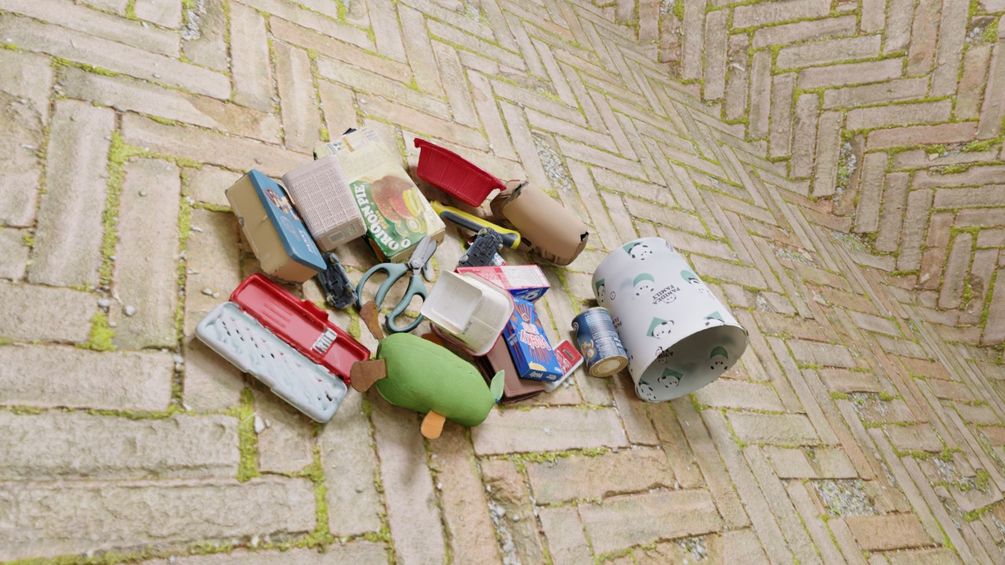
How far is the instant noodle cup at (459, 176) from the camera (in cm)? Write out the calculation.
Edge pixels: (414, 140), (505, 189)
Actual size ≈ 19.6 cm
Apparent size = √((505 - 414)² + (189 - 140)²) = 103 px
Focal length ≈ 720 px
Depth = focal length · actual size / apparent size = 720 · 19.6 / 103 = 137.0 cm
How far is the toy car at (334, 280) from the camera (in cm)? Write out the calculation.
Edge pixels: (323, 254), (346, 308)
Actual size ≈ 8.8 cm
Apparent size = √((346 - 323)² + (308 - 254)²) = 59 px
Depth = focal length · actual size / apparent size = 720 · 8.8 / 59 = 107.4 cm
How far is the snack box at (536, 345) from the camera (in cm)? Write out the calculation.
Edge pixels: (515, 298), (551, 382)
Actual size ≈ 15.4 cm
Apparent size = √((551 - 515)² + (382 - 298)²) = 91 px
Depth = focal length · actual size / apparent size = 720 · 15.4 / 91 = 121.8 cm
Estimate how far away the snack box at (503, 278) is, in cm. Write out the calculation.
Edge pixels: (456, 271), (541, 269)
Actual size ≈ 15.0 cm
Apparent size = √((541 - 456)² + (271 - 269)²) = 85 px
Depth = focal length · actual size / apparent size = 720 · 15.0 / 85 = 127.1 cm
